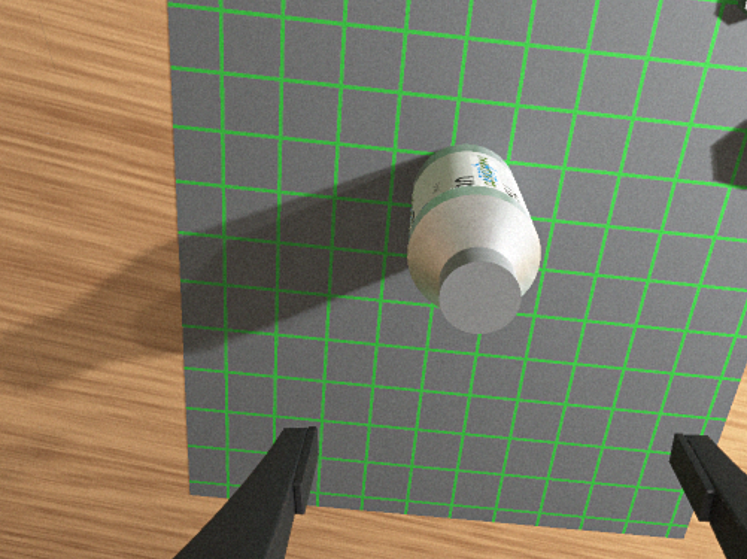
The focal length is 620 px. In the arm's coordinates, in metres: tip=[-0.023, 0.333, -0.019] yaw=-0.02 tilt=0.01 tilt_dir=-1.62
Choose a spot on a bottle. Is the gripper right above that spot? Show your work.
Bottle: at (471, 239)
Where the gripper would land: (476, 311)
Gap right in the picture ≈ -0.001 m
Gap up in the picture ≈ 0.022 m
Picture right, in the arm's axes = (cos(yaw), sin(yaw)) = (cos(-0.02), sin(-0.02)) = (1.000, -0.020)
Picture up, in the arm's axes = (-sin(yaw), cos(yaw)) = (0.020, 1.000)
Move = gap right * picture right + gap up * picture up = -0.001 * (1.000, -0.020) + 0.022 * (0.020, 1.000) = (-0.001, 0.022) m
Goal = tip + move = (-0.023, 0.333) + (-0.001, 0.022) = (-0.024, 0.355) m
Length of the move = sqrt((-0.001)^2 + 0.022^2) = 0.022 m
Lined up (within 0.02 m)? 0.022 >= 0.02, so no
